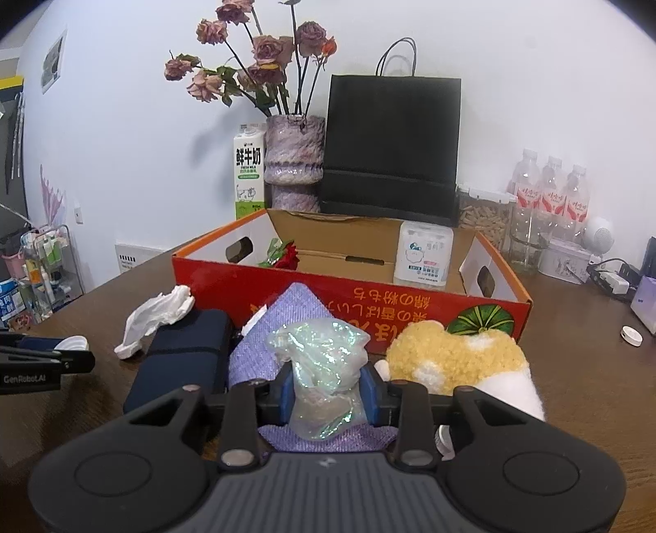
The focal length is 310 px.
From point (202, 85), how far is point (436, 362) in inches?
23.81

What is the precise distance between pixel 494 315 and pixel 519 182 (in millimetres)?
445

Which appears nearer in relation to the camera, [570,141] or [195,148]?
[570,141]

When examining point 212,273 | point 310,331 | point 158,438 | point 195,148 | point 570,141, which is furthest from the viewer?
point 195,148

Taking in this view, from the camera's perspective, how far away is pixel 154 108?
75.5 cm

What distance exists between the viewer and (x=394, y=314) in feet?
0.78

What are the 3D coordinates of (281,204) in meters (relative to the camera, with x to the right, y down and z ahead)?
(-0.103, -0.196, 0.633)

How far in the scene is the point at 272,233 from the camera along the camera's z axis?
1.537 feet

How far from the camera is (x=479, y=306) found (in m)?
0.22

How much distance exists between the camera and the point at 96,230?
3.674 feet

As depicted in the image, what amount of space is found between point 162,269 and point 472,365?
447 millimetres

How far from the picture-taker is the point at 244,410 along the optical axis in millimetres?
77

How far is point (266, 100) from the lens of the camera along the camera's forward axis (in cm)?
53.2

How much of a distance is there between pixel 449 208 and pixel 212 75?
530 mm

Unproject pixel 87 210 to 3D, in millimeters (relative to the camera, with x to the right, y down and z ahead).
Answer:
(-1166, -415, 1091)

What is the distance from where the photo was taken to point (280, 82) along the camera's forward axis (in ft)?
1.52

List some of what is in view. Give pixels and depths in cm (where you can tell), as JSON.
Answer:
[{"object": "crumpled iridescent plastic bag", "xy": [322, 369], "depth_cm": 13.7}, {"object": "yellow plush toy", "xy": [455, 357], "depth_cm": 18.3}, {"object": "purple woven pouch", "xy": [287, 316]}, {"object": "tissue pack", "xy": [424, 256], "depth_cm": 34.1}, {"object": "red rose", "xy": [287, 256], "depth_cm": 37.4}]

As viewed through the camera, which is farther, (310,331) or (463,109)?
(463,109)
